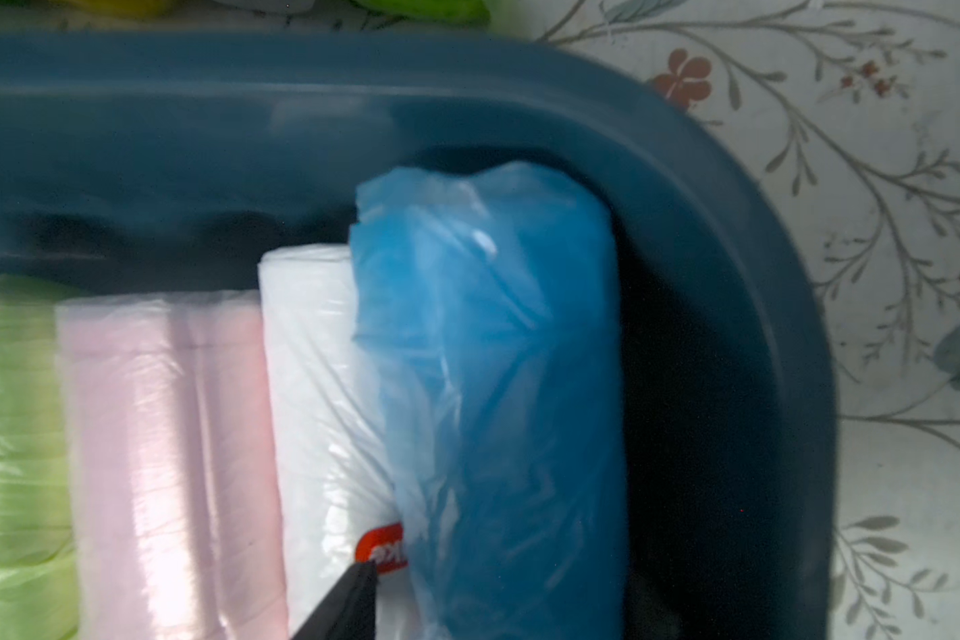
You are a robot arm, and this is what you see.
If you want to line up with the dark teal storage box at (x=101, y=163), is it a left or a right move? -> It's left for the dark teal storage box at (x=101, y=163).
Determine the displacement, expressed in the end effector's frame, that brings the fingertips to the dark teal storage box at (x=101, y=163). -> The TCP reaches the dark teal storage box at (x=101, y=163) after a tool-frame translation of 8.0 cm left, 7.6 cm up and 3.0 cm forward.
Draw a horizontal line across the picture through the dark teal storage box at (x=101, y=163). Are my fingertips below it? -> Yes.
